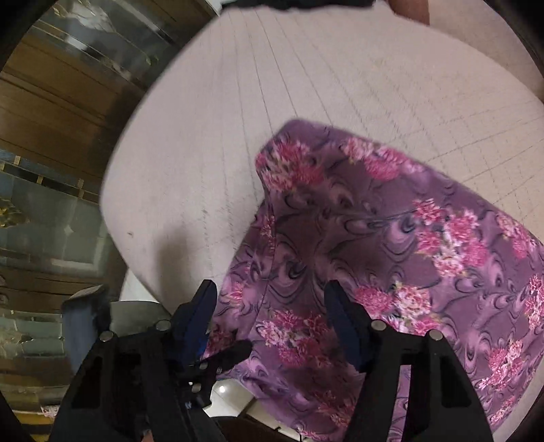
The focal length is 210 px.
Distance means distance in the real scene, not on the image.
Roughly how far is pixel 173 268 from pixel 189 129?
0.731 feet

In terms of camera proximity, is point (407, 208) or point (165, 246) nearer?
point (407, 208)

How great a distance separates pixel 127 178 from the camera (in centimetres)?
36.0

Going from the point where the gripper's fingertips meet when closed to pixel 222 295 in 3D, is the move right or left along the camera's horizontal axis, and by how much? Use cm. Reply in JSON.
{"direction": "left", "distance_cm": 5.2}

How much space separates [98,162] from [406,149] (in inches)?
38.39

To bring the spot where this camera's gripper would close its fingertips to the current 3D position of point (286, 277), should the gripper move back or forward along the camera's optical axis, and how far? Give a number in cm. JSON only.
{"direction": "forward", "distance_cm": 5.3}

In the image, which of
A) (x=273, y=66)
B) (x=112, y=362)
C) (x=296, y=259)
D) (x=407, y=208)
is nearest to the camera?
(x=112, y=362)

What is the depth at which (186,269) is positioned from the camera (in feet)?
0.808

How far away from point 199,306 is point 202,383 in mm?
110

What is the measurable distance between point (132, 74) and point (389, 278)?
3.297 ft

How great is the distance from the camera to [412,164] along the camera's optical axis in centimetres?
14.6

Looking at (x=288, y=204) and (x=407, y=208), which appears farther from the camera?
(x=288, y=204)

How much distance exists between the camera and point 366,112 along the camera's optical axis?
0.650 ft

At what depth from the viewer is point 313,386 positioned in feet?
0.504

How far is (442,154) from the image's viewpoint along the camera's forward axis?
15.8 centimetres

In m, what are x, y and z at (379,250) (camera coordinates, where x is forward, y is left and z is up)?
(0.151, -0.088, -0.017)

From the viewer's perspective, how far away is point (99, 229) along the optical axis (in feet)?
2.608

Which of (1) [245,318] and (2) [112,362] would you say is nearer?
(2) [112,362]

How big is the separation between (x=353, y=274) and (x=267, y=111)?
0.226 m

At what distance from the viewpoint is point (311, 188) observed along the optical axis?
18.3cm

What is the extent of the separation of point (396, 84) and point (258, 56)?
0.801 ft

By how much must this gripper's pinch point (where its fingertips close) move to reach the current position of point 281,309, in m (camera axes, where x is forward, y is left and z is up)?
(0.049, -0.009, -0.036)

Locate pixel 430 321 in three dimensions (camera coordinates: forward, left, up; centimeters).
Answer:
(12.1, -13.2, -7.6)

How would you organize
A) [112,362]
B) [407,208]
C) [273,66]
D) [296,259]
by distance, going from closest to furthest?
[112,362] < [407,208] < [296,259] < [273,66]

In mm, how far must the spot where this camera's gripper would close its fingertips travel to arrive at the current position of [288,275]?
54

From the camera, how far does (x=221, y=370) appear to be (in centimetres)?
15.5

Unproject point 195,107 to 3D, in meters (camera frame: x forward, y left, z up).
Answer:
(0.312, 0.133, 0.217)
